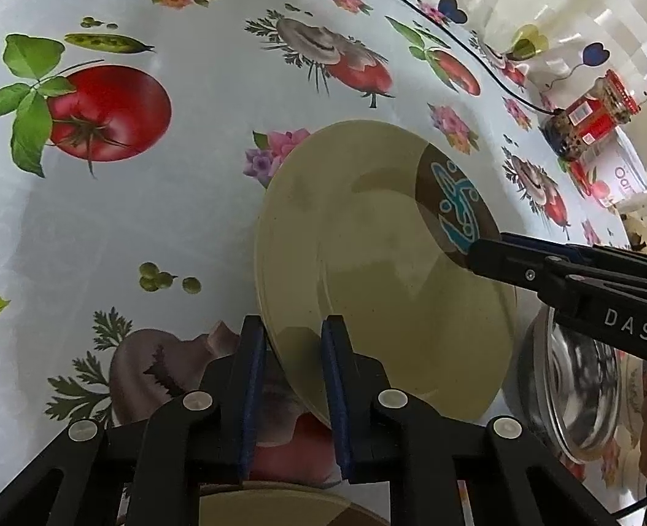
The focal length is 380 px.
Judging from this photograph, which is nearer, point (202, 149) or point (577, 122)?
point (202, 149)

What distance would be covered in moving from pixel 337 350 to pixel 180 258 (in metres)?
0.080

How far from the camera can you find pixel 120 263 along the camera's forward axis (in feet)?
0.439

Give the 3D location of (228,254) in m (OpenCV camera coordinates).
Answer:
(-0.040, -0.004, 0.157)

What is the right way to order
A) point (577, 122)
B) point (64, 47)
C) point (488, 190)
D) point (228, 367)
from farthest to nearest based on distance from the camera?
point (577, 122) > point (488, 190) > point (64, 47) > point (228, 367)

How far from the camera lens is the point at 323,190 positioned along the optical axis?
0.500 ft

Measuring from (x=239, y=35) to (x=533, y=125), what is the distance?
1.240 ft

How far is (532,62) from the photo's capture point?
0.434 meters

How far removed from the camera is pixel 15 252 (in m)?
0.112

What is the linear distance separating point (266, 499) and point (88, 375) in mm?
76

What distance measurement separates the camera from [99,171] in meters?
0.141

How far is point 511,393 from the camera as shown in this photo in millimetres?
207

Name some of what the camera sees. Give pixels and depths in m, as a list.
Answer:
- plate (379, 274): 0.164 m

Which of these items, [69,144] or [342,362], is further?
[69,144]

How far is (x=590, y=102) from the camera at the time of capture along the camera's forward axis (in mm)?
344

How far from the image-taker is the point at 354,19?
299mm

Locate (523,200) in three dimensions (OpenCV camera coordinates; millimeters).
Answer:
(179, -52, 300)

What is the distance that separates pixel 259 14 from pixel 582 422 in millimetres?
386
